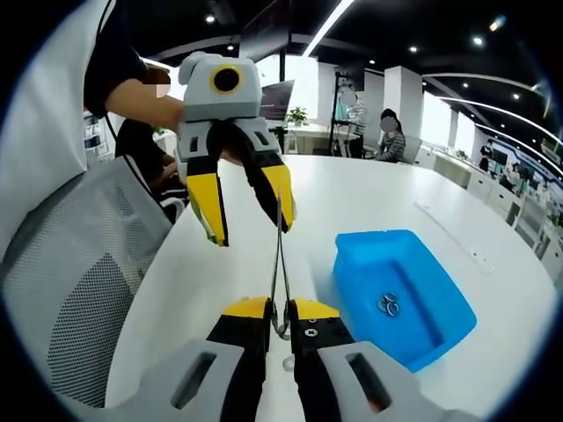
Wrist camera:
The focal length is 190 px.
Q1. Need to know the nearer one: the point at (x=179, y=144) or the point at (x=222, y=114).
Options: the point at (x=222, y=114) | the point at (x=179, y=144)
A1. the point at (x=179, y=144)

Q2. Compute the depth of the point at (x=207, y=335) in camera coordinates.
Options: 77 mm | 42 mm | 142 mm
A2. 142 mm

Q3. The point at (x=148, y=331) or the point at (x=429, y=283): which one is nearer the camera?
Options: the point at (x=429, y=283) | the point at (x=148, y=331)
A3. the point at (x=148, y=331)

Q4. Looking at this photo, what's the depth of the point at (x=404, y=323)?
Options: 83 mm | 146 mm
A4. 146 mm

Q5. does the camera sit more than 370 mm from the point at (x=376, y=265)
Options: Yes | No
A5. No

